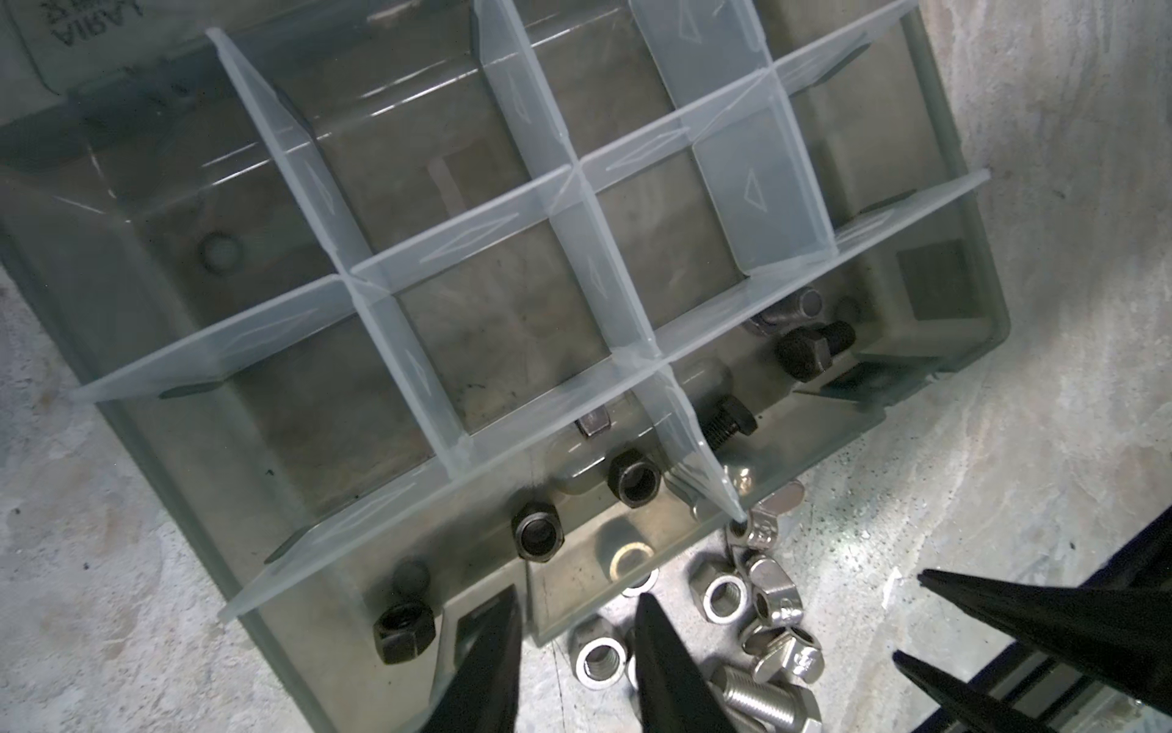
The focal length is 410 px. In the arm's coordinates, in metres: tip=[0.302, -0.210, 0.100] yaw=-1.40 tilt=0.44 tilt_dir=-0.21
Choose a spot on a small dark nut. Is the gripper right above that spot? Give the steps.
Small dark nut: pixel (405, 627)
Going straight down, the gripper lands at: (536, 486)
Offset right in the image ≈ -0.053 m
Offset up in the image ≈ -0.044 m
Image right, in the arm's axes = (cos(yaw), sin(yaw)) = (cos(-1.40), sin(-1.40)) = (0.170, -0.985)
Image up, in the arm's axes = (-sin(yaw), cos(yaw)) = (0.985, 0.170)
Move = offset right × image right + offset up × image up = -0.053 × (0.170, -0.985) + (-0.044) × (0.985, 0.170) = (-0.052, 0.045) m
New position = tip + move = (0.302, -0.210) + (-0.052, 0.045) = (0.250, -0.165) m
Length of the move = √((-0.052)² + 0.045²) = 0.069 m
Lined up (within 0.02 m)? 0.069 ≥ 0.02, so no
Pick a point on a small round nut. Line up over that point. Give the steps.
Small round nut: pixel (718, 586)
Going straight down, the gripper lands at: (536, 486)
Offset right in the image ≈ 0.089 m
Offset up in the image ≈ -0.051 m
Image right, in the arm's axes = (cos(yaw), sin(yaw)) = (cos(-1.40), sin(-1.40)) = (0.170, -0.985)
Image up, in the arm's axes = (-sin(yaw), cos(yaw)) = (0.985, 0.170)
Move = offset right × image right + offset up × image up = 0.089 × (0.170, -0.985) + (-0.051) × (0.985, 0.170) = (-0.035, -0.096) m
New position = tip + move = (0.302, -0.210) + (-0.035, -0.096) = (0.267, -0.306) m
Length of the move = √((-0.035)² + (-0.096)²) = 0.102 m
Lined up already (within 0.02 m)? 0.102 ≥ 0.02, so no
